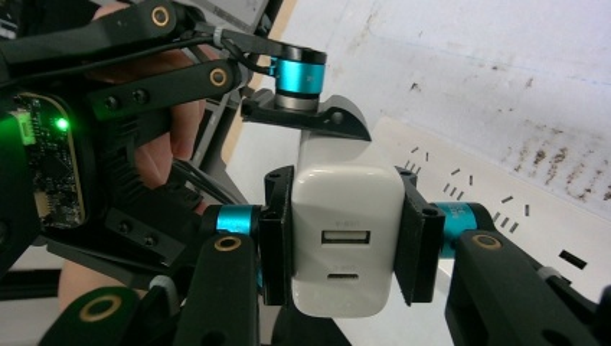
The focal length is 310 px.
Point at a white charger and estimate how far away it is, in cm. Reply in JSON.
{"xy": [349, 192], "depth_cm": 8.4}
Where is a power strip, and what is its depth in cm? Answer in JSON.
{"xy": [561, 234], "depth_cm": 19.0}
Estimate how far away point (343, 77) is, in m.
0.403
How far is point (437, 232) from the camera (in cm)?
7.8
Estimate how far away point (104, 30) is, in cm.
9.6
